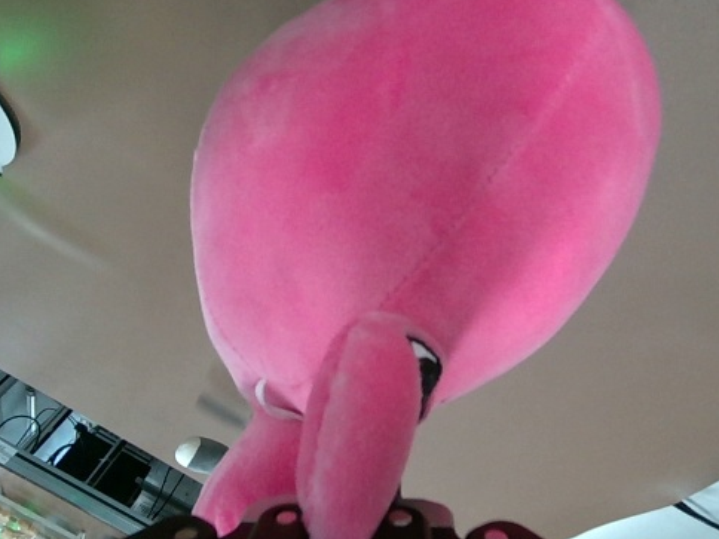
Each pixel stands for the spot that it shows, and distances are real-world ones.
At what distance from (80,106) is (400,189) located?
0.59 m

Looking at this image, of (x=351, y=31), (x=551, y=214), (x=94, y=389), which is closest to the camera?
(x=551, y=214)

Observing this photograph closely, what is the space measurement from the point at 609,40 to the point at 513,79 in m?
0.04

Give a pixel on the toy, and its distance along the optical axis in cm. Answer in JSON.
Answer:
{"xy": [421, 190], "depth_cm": 14.1}

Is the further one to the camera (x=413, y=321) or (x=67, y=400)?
(x=67, y=400)

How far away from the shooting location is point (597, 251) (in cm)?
15.6

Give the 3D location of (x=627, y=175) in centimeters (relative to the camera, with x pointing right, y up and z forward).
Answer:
(7.6, 2.7, 15.9)

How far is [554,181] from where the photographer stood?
0.476 feet

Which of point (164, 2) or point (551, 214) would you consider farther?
point (164, 2)

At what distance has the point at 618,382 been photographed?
2.029 feet

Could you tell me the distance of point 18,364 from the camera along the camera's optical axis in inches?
46.00

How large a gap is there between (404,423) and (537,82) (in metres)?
0.10

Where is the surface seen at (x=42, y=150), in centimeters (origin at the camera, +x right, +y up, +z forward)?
(-37.4, 14.0, 70.3)

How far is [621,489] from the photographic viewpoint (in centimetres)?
73.7

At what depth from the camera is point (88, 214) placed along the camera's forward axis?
0.75 m

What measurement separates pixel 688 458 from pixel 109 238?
2.540 feet

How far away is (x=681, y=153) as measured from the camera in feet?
1.48

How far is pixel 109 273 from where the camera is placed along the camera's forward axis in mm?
822
